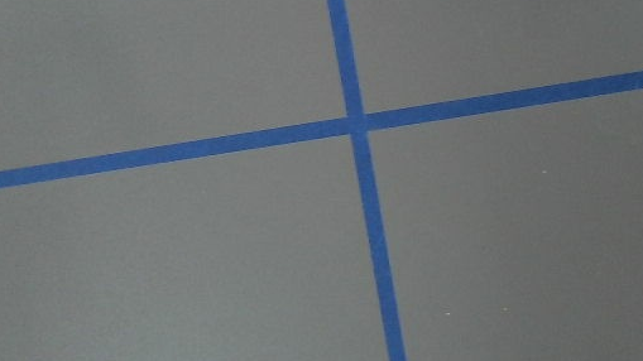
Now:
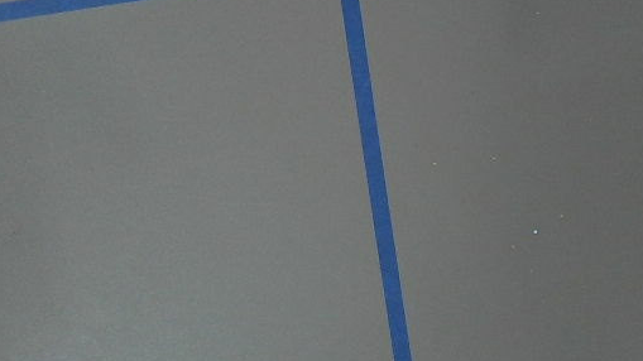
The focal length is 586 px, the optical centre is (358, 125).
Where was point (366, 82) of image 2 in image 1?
[380, 237]
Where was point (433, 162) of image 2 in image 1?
[445, 312]
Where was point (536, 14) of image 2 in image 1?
[542, 172]
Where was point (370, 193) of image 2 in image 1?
[384, 342]
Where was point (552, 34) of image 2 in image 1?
[559, 191]
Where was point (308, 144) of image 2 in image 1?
[324, 296]
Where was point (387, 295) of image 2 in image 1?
out of view
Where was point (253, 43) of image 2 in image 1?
[271, 201]
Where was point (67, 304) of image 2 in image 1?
out of view
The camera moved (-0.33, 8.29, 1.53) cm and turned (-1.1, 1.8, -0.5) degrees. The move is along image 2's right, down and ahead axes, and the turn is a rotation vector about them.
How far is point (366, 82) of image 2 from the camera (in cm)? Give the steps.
Same point in image 1: (380, 237)
Lens distortion: small
With the camera's turn undone = (380, 237) rotated by (1.1, -1.8, 0.5) degrees = (361, 225)
Disparity in y = 225 − 82 = 143 px
Pixels from centre = 225 − 125 = 100 px
Depth = (focal length × move down − pixels from centre × move ahead) / disparity = (586 × 8.29 − 100 × 1.53) / 143 = (4857.94 − 153) / 143 = 4704.94 / 143 = 32.9 cm
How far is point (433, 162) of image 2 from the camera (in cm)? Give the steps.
Same point in image 1: (445, 312)
Lens distortion: small
With the camera's turn undone = (445, 312) rotated by (1.1, -1.8, 0.5) degrees = (424, 300)
Disparity in y = 300 − 162 = 138 px
Pixels from centre = 300 − 125 = 175 px
Depth = (focal length × move down − pixels from centre × move ahead) / disparity = (586 × 8.29 − 175 × 1.53) / 138 = (4857.94 − 267.75) / 138 = 4590.19 / 138 = 33.3 cm
